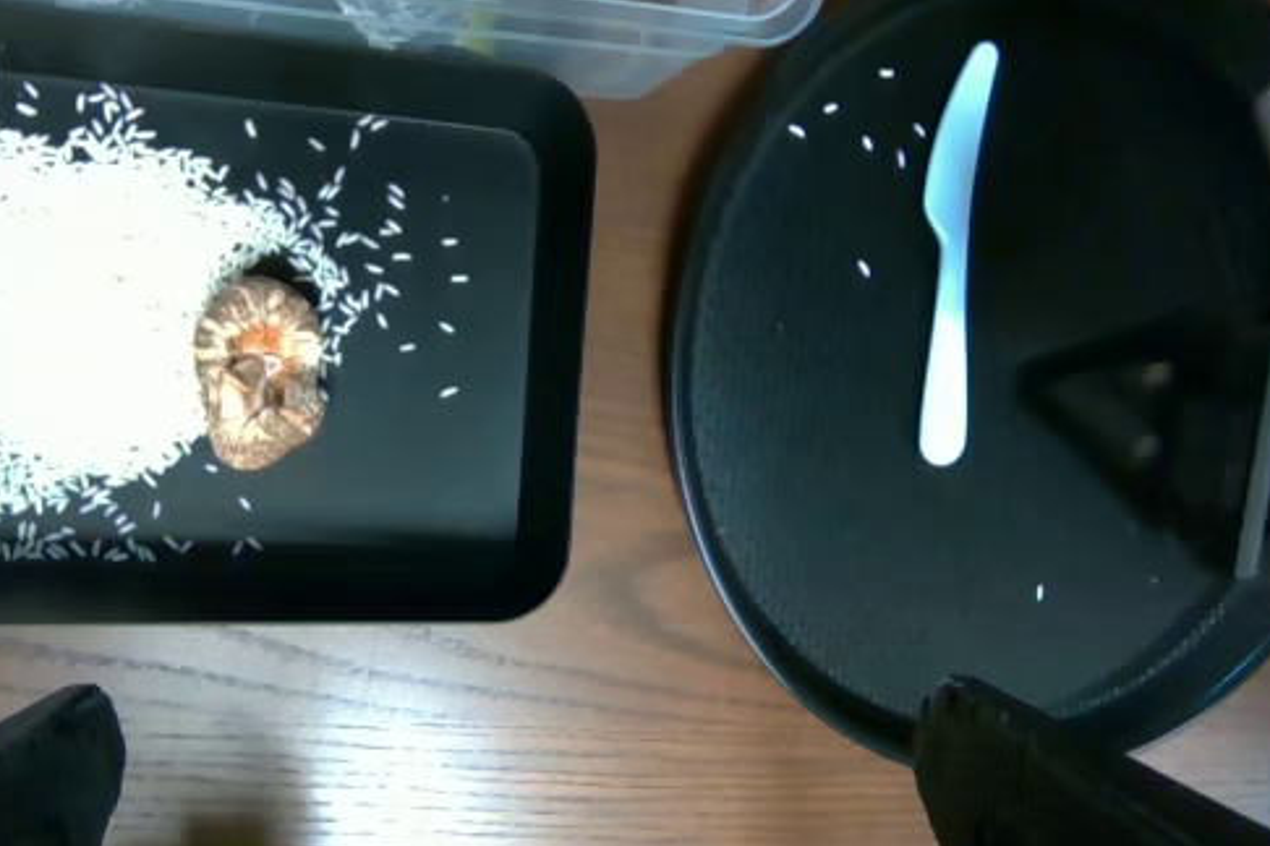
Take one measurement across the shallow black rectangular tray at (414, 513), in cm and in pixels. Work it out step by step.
Real size ≈ 19.5 cm
Opposite edges: (135, 19), (135, 620)
Size in pixels = 620 - 19 = 601 px
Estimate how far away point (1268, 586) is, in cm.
40.5
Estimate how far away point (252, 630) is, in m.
0.31
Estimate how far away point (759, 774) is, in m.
0.37
